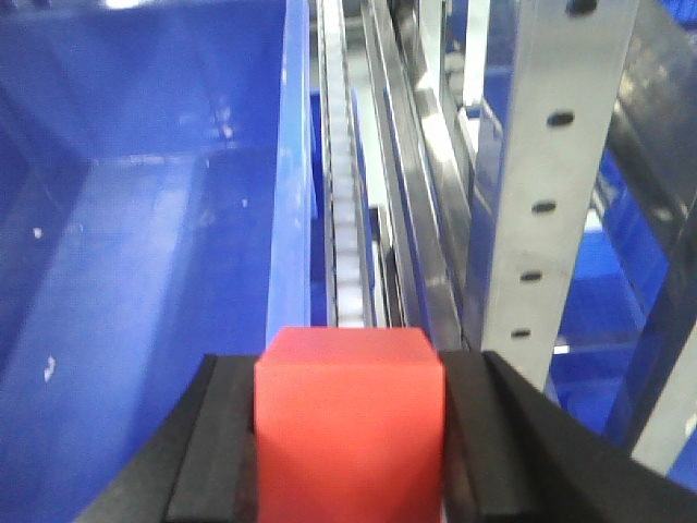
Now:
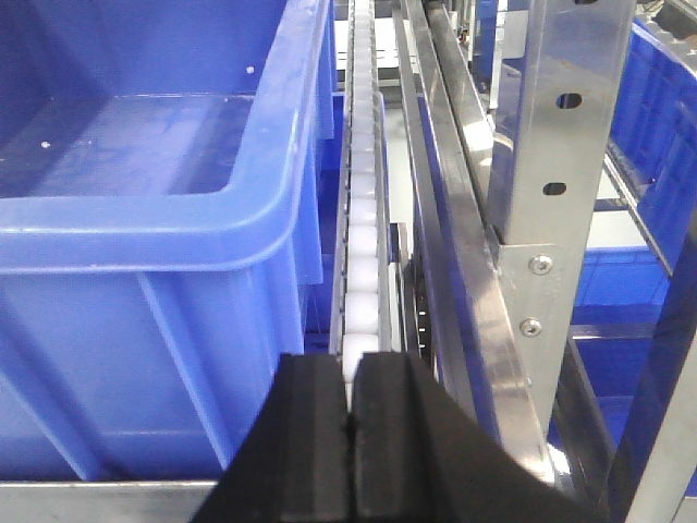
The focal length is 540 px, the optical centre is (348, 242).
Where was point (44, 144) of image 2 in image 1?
[36, 231]
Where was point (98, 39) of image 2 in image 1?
[73, 113]
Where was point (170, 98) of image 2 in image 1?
[152, 162]
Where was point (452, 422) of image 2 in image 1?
on the gripper
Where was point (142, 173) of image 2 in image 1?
[138, 267]
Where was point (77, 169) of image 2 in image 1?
[74, 264]
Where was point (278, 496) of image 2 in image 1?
on the gripper
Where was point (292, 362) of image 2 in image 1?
on the gripper
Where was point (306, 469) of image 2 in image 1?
on the gripper
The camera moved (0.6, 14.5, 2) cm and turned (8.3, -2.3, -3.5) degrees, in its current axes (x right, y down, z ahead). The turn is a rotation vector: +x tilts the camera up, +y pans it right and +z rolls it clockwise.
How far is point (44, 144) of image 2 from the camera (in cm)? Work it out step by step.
In image 1: (36, 231)
Lens distortion: small
With the camera's turn undone = (36, 231) rotated by (-8.3, 2.3, 3.5) degrees = (62, 291)
Parallax in y = 291 - 144 = 147 px
Pixels from centre = 291 - 242 = 49 px
Depth = (focal length × move down - pixels from centre × move ahead) / parallax = (540 × 14.5 - 49 × 2) / 147 = (7830 - 98) / 147 = 7732 / 147 = 52.6 cm
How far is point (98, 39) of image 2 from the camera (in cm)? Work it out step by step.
In image 1: (73, 113)
Lens distortion: small
With the camera's turn undone = (73, 113) rotated by (-8.3, 2.3, 3.5) degrees = (112, 180)
Parallax in y = 180 - 39 = 141 px
Pixels from centre = 180 - 242 = -62 px
Depth = (focal length × move down - pixels from centre × move ahead) / parallax = (540 × 14.5 - (-62) × 2) / 141 = (7830 - (-124)) / 141 = 7954 / 141 = 56.4 cm
